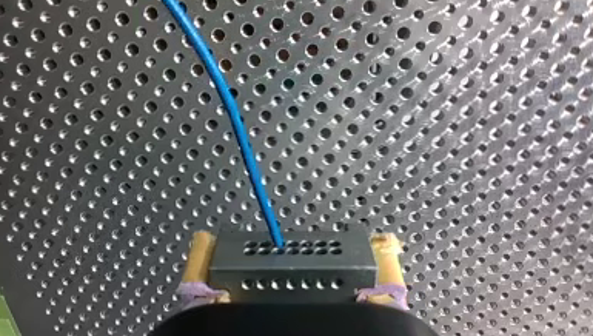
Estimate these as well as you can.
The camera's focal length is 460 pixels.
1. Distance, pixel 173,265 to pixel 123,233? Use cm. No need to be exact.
5cm
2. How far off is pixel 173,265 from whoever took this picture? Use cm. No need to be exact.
39cm
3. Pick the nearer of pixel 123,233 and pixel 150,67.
pixel 150,67
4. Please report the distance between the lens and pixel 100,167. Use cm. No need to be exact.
35cm
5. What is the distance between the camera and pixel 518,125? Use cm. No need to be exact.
33cm
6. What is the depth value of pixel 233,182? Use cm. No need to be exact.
35cm
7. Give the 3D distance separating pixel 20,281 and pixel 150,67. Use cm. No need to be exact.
23cm
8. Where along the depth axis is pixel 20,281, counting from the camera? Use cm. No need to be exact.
40cm
